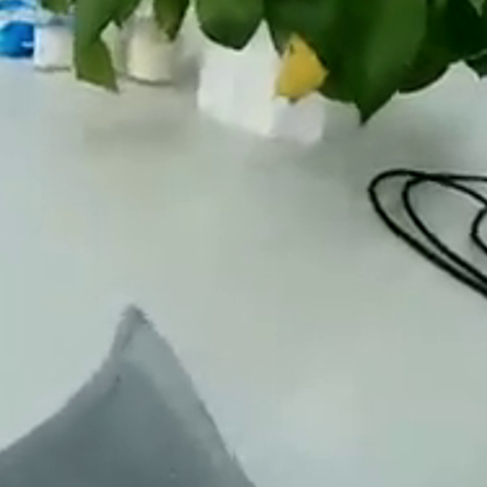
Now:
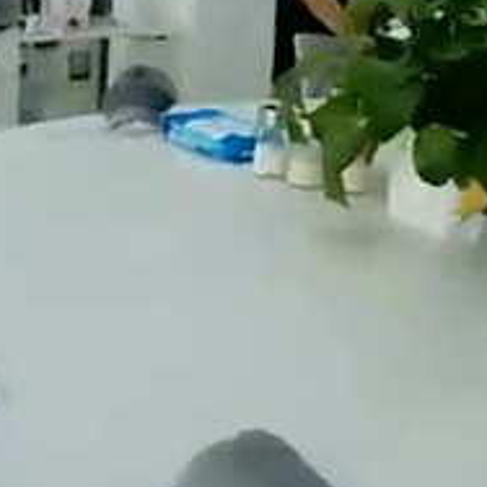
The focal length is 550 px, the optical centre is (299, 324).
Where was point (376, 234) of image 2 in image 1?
[167, 129]
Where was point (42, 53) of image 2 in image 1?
out of view
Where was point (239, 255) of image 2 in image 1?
out of view
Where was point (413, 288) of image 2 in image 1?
[193, 204]
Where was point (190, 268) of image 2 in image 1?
out of view
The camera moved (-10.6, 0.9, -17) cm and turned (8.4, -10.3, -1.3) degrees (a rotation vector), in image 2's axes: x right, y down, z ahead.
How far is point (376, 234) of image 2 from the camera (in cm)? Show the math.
Same point in image 1: (167, 129)
Lens distortion: too large to triangulate
Depth by eye ~ 58.1 cm
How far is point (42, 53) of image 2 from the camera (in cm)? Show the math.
Same point in image 1: out of view, so can't triangulate
Depth by eye ~ 369.4 cm
